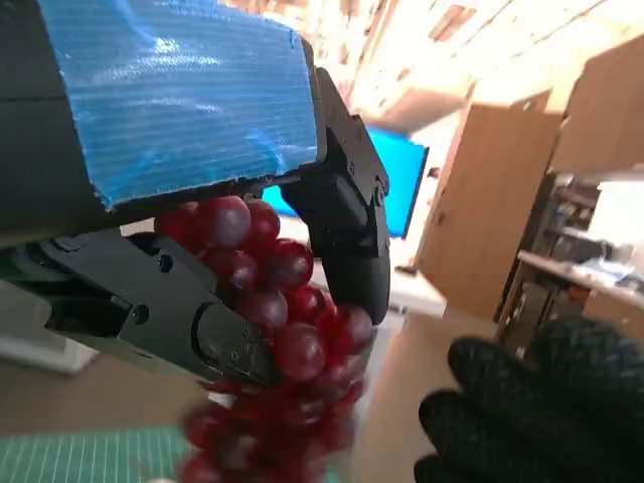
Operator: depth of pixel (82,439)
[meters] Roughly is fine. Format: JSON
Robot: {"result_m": 0.40}
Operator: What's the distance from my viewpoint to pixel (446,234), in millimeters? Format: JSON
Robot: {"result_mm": 2988}
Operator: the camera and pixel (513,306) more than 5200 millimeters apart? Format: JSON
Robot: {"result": false}
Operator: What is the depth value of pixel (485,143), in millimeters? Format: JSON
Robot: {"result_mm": 2901}
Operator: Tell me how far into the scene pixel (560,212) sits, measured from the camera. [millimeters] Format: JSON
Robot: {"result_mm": 2546}
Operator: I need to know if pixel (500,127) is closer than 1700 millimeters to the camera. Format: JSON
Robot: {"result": false}
